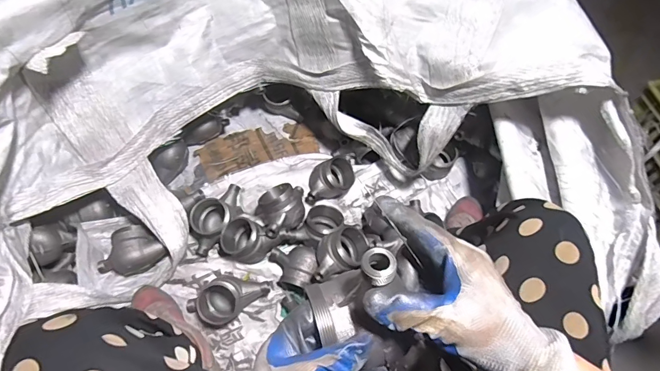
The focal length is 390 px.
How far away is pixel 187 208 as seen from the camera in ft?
2.69

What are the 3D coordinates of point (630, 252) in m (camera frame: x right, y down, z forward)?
(0.528, 0.118, 0.680)

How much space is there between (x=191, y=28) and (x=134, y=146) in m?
0.27

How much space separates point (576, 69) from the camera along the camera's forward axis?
2.051ft

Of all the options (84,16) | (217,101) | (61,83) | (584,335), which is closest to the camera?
(584,335)

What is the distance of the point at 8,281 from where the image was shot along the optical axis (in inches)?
27.08

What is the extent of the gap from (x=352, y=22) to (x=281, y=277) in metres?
0.51

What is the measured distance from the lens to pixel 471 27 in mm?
739

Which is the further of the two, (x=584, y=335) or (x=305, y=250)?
(x=305, y=250)

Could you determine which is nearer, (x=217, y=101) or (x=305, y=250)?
(x=305, y=250)

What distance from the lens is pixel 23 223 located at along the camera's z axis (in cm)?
70.2

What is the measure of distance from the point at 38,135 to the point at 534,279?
81.7 centimetres

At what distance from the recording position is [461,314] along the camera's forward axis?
0.876 ft

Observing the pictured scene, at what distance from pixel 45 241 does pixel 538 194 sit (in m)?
0.93

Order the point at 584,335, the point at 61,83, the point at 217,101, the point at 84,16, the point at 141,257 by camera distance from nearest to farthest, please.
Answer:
the point at 584,335 → the point at 84,16 → the point at 61,83 → the point at 141,257 → the point at 217,101

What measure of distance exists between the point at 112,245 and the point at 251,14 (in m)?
0.56

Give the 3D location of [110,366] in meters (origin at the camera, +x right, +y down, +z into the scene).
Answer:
(-0.199, 0.164, 0.360)

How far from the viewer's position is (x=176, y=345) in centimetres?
47.9

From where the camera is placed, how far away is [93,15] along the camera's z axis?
654 millimetres

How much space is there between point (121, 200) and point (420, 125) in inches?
24.24

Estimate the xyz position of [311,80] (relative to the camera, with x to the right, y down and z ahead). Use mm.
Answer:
(-40, -226, 853)

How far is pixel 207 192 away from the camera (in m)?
0.90

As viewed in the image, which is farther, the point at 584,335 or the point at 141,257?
the point at 141,257
